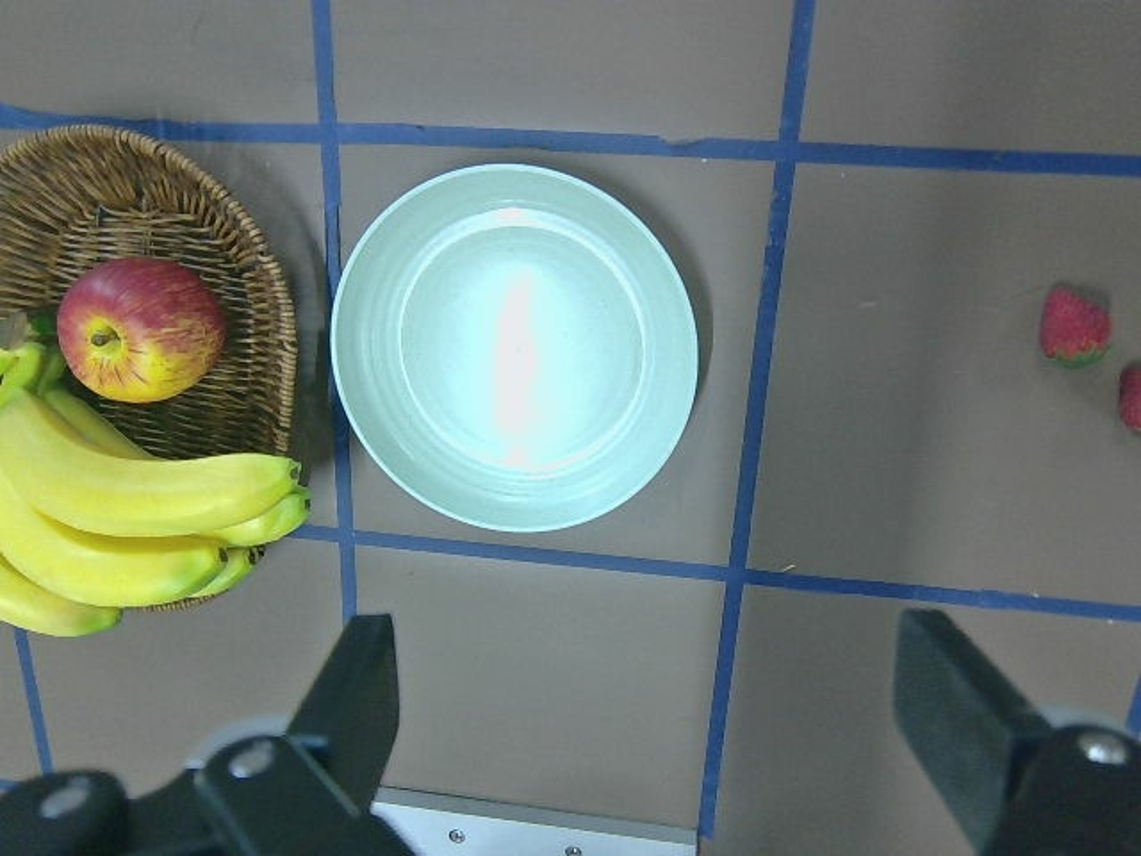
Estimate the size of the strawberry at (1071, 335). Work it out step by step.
True size ≈ 3.2 cm
Edges: (1058, 361), (1089, 300)
Size in pixels = √((1089 - 1058)² + (361 - 300)²) = 68 px
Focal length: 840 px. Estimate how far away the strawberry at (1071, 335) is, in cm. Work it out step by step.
Depth = focal length × true size / size in pixels = 840 × 3.2 / 68 = 39.5 cm
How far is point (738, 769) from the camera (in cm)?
53.0
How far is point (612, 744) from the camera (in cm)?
53.6
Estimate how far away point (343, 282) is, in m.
0.436
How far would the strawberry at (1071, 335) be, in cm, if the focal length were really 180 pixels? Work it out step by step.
Depth = focal length × true size / size in pixels = 180 × 3.2 / 68 = 8.5 cm
